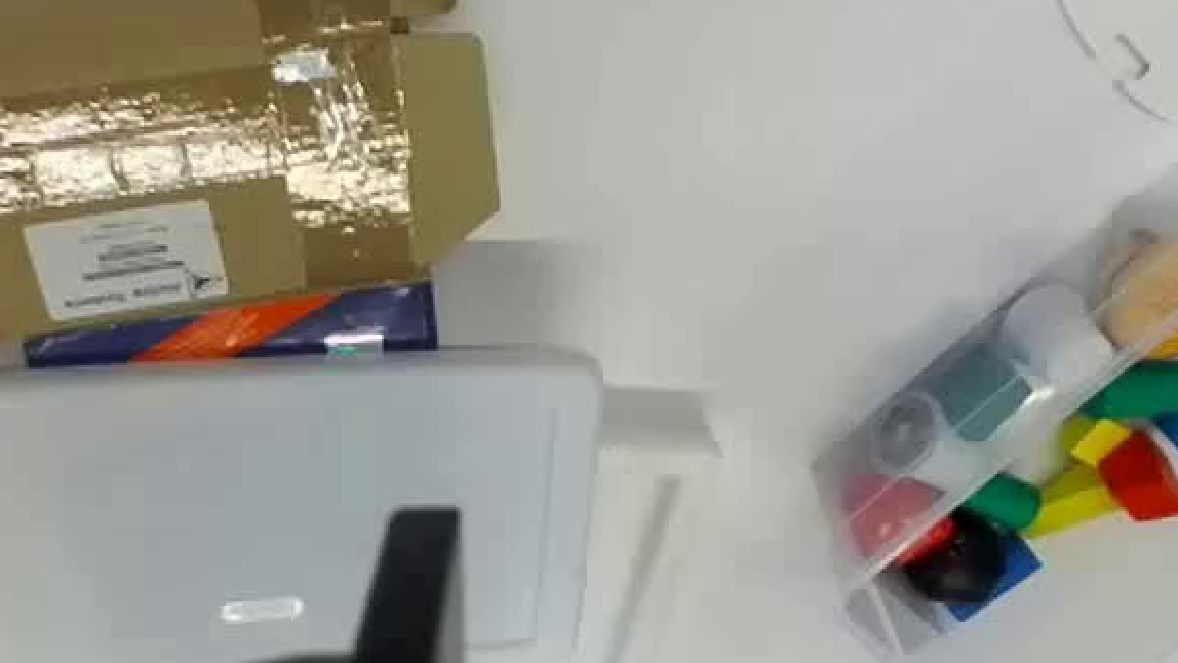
- camera to the box near (146, 138) distance pls
[a] 192 mm [b] 1105 mm [c] 616 mm [d] 344 mm
- [c]
- If I'm looking through this camera, how far away is the white tag near (128, 261)?
[a] 1213 mm [b] 652 mm [c] 350 mm [d] 188 mm
- [b]
